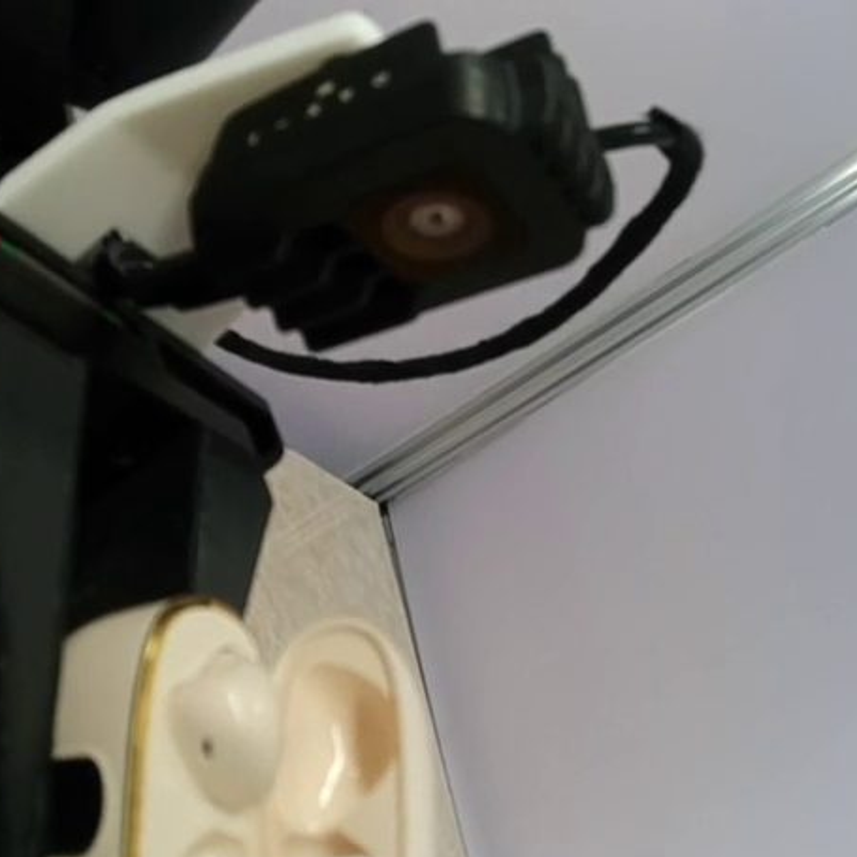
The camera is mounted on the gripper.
Query: Horizontally speaking, does the glossy white earbud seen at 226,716 need to move left or right to be in the middle of the image?
Result: Right.
Query: Is the glossy white earbud skinnier than 1 in?
Result: Yes.
Query: Measured from the camera's view, what's the offset of the glossy white earbud seen at 226,716 from the charging case seen at 353,790 in left/right, up/down and forward/back?
Result: 0.6 in to the left, 0.5 in up and 0.5 in back.
